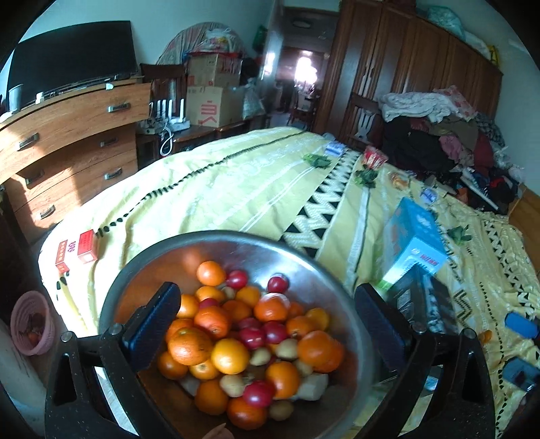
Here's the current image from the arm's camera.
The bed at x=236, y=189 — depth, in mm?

524 millimetres

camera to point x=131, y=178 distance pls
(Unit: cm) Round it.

44 centimetres

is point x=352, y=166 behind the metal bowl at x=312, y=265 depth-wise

Yep

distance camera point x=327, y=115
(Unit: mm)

1861 millimetres

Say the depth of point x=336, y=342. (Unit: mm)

200 millimetres

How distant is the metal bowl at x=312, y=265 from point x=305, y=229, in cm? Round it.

18 centimetres

